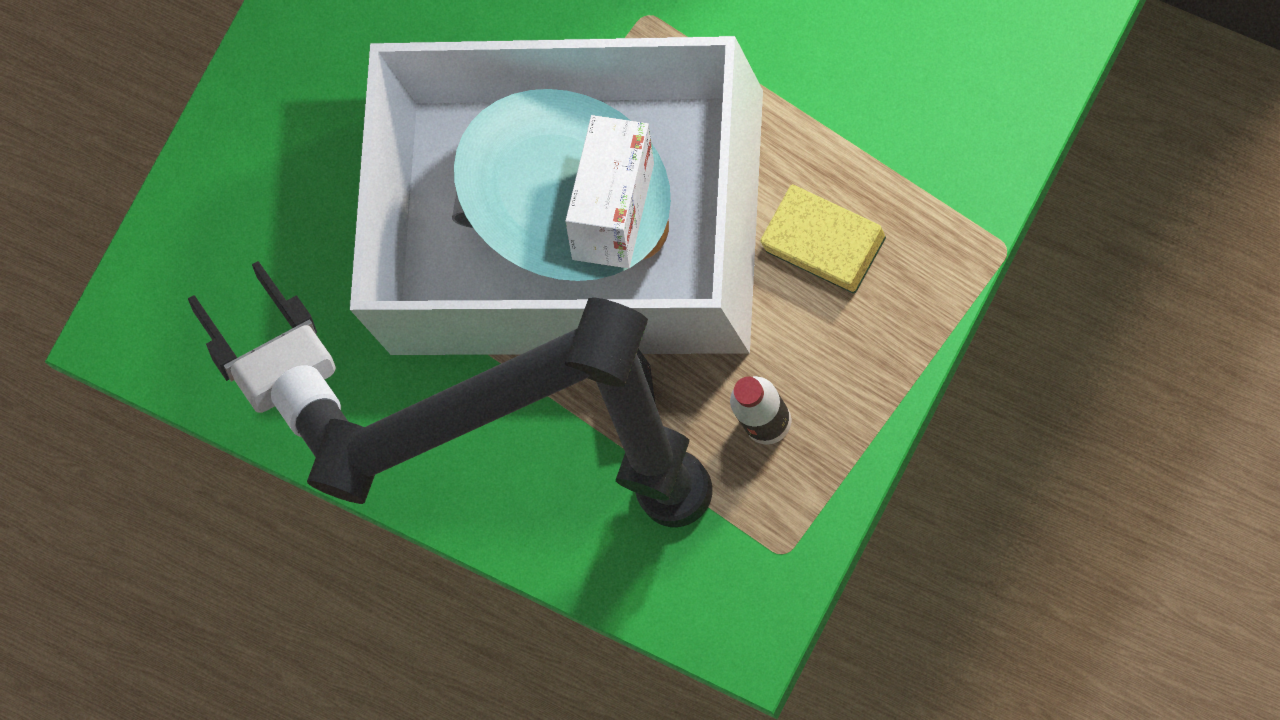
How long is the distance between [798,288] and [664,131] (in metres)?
0.239

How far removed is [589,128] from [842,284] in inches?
12.83

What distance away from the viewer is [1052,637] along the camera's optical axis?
550.8cm

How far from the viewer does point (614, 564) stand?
468.7cm

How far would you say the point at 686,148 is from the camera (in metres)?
4.800

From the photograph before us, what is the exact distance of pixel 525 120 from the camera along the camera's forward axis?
4718mm

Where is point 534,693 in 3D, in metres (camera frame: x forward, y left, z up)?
(5.625, 0.135, -0.428)

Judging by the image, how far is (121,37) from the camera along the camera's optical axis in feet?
19.711

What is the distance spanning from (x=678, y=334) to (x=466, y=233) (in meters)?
0.302

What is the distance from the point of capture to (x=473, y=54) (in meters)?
4.716

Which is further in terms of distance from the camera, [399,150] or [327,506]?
[327,506]

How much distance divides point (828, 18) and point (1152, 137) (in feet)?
3.188

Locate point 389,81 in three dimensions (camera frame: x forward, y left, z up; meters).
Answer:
(4.768, 0.272, 0.303)

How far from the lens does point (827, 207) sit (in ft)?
15.457

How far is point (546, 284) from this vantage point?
15.710 ft

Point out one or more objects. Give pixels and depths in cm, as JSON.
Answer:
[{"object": "bottle", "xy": [760, 410], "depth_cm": 459.8}, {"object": "box", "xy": [610, 191], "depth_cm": 458.2}]

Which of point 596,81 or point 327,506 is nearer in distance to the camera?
point 596,81

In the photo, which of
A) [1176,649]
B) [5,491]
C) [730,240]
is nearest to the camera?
[730,240]
